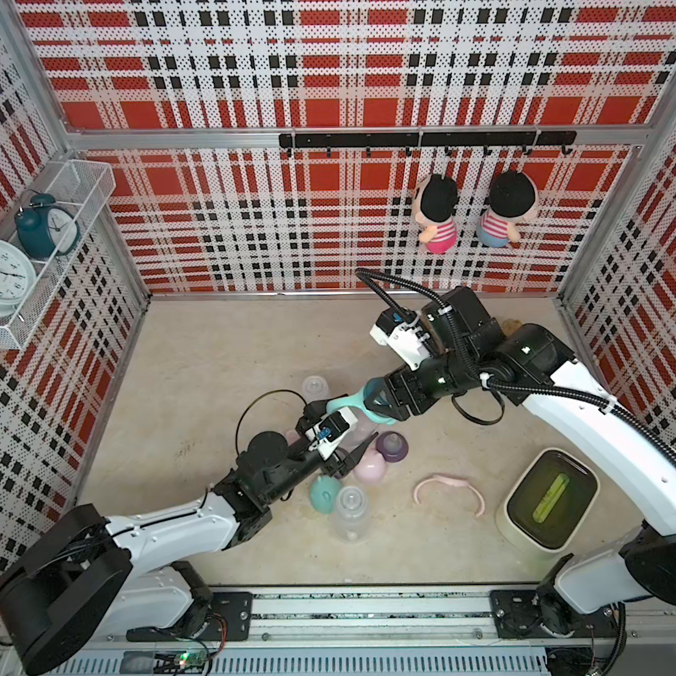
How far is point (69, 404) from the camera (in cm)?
94.9
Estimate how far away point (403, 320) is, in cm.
62.3
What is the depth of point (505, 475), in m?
0.916
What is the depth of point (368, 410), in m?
0.684
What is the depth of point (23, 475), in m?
0.809
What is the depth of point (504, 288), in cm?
127.4
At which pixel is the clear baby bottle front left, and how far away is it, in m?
(351, 500), 0.746 m
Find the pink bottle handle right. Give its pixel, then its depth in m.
(449, 480), 0.849 m
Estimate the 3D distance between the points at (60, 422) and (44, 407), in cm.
6.8
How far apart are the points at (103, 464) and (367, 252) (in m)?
0.800
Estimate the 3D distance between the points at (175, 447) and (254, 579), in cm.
32.7
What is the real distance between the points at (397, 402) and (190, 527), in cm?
30.5
